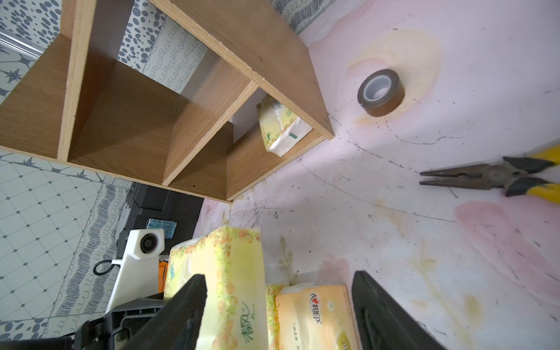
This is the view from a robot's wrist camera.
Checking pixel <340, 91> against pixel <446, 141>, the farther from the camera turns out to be pixel <340, 91>.
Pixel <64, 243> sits 57 centimetres from the camera.
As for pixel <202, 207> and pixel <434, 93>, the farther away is pixel <202, 207>.
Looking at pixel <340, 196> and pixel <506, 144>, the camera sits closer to pixel <506, 144>.
